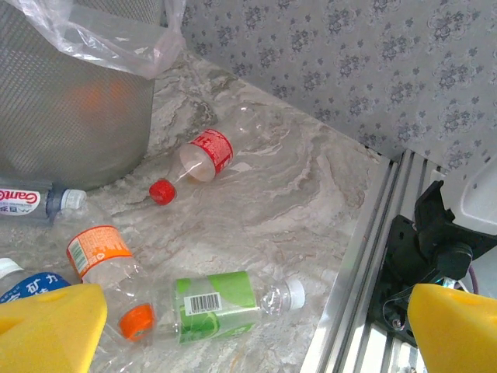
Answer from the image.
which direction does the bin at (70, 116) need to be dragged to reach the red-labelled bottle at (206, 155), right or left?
right
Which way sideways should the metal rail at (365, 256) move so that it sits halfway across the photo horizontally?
left
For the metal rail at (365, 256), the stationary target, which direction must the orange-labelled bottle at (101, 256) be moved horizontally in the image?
right
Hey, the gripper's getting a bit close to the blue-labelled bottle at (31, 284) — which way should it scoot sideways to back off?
right
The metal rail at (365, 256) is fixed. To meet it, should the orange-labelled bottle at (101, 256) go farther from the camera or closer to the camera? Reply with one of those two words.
farther
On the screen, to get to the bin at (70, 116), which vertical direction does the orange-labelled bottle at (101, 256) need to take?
up
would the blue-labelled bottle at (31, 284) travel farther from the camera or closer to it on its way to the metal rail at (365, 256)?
farther
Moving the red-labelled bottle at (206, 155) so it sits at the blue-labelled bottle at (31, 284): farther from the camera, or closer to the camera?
closer
